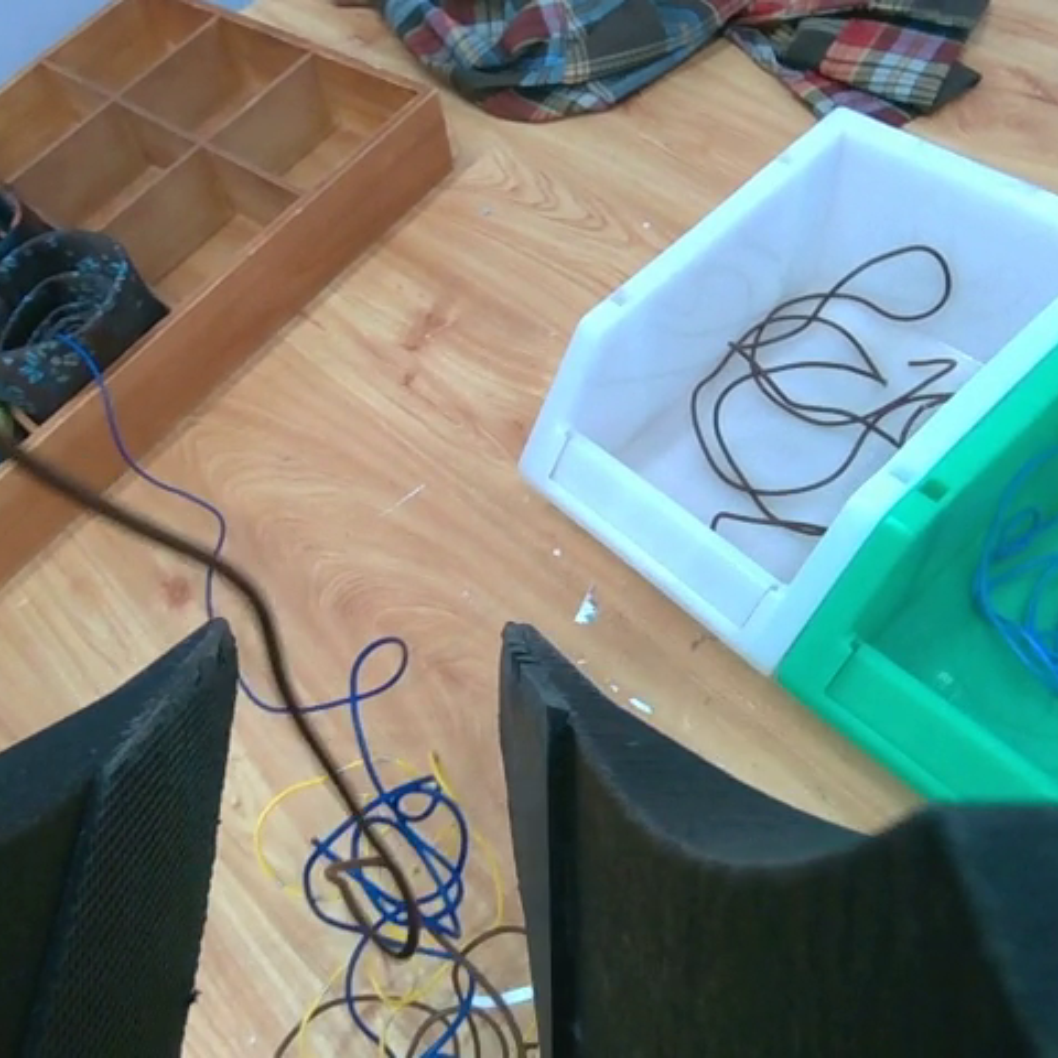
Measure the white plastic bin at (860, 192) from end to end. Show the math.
Real size ≈ 18.7 cm
Edges: (622, 556), (976, 164)
Size in pixels = sqrt((976 - 622)^2 + (556 - 164)^2) = 528 px
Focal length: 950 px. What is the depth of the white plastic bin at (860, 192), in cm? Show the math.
Depth = focal length * real size / size in pixels = 950 * 18.7 / 528 = 33.6 cm
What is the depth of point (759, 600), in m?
0.307
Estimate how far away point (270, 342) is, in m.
0.474
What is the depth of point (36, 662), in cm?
40.8
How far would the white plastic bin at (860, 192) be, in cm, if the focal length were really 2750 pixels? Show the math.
Depth = focal length * real size / size in pixels = 2750 * 18.7 / 528 = 97.4 cm
